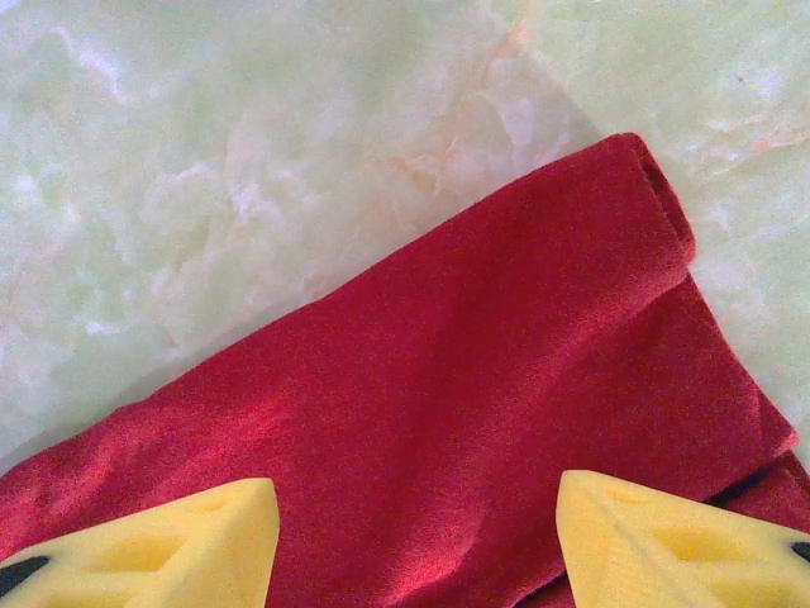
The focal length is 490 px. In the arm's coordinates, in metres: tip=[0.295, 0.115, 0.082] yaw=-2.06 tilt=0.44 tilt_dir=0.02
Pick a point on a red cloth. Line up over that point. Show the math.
Red cloth: at (535, 341)
Going straight down, the gripper lands at: (461, 412)
Offset right in the picture: about 0.023 m
Offset up in the picture: about 0.023 m
Picture right, in the arm's axes = (cos(yaw), sin(yaw)) = (cos(-2.06), sin(-2.06)) = (-0.470, -0.883)
Picture up, in the arm's axes = (-sin(yaw), cos(yaw)) = (0.883, -0.470)
Move = offset right * picture right + offset up * picture up = 0.023 * (-0.470, -0.883) + 0.023 * (0.883, -0.470) = (0.009, -0.031) m
Target = tip + move = (0.295, 0.115) + (0.009, -0.031) = (0.304, 0.084) m
Length of the move = sqrt(0.009^2 + (-0.031)^2) = 0.032 m
Lined up before moving (within 0.02 m)? 0.032 >= 0.02, so no
